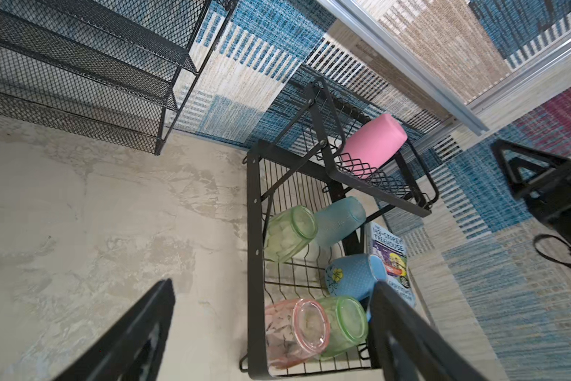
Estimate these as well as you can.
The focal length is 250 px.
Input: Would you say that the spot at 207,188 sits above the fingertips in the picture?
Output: Yes.
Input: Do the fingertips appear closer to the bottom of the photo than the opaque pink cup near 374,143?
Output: Yes.
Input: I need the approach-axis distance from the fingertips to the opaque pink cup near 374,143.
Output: 33.7 centimeters.
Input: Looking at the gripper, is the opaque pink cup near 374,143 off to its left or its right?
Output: Right.
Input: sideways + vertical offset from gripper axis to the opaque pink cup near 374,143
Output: Right 18.0 centimeters, then down 9.3 centimeters.
